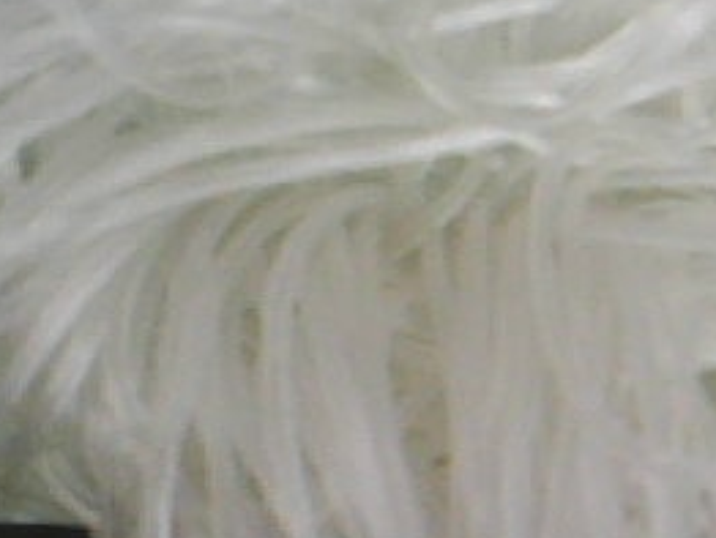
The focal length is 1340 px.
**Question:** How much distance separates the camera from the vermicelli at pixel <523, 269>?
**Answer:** about 113 mm

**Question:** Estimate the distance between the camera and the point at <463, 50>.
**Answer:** about 132 mm

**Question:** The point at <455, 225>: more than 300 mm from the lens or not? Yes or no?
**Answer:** no

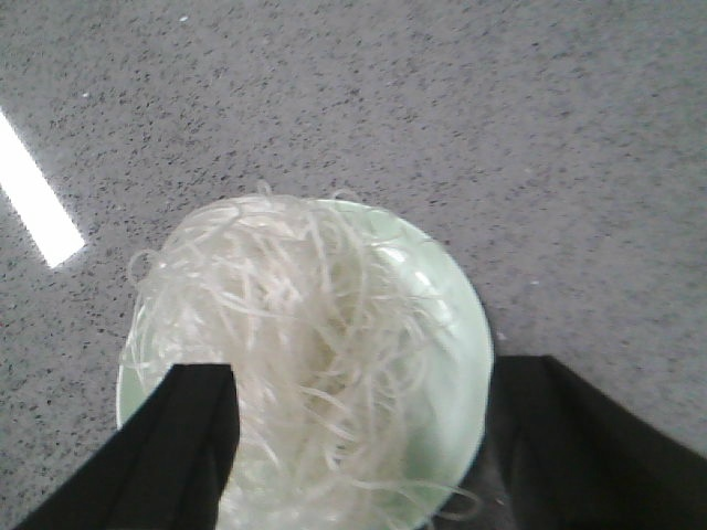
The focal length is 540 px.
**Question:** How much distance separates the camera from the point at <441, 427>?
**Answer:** about 262 mm

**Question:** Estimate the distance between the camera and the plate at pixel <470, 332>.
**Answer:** about 273 mm

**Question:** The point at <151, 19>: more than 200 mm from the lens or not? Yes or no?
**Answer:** yes

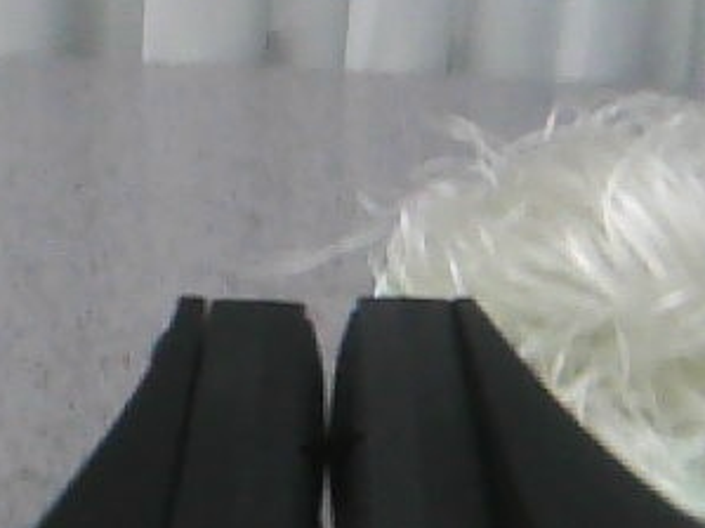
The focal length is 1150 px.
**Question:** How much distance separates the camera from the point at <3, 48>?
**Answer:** about 698 mm

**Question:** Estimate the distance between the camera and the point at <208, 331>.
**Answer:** about 109 mm

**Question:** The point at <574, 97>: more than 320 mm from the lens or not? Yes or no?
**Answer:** yes

